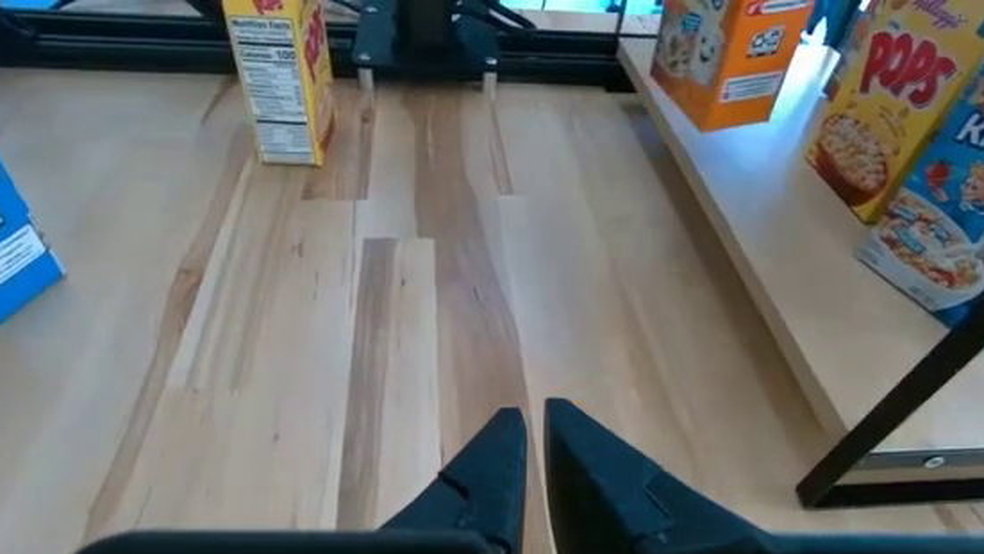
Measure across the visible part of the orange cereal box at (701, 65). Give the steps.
True size ~ 9.1 cm
Opposite edges: (652, 65), (788, 65)
Size in pixels = 788 - 652 = 136 px
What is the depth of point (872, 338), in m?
0.27
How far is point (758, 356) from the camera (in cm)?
31.9
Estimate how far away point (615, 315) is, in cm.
33.3
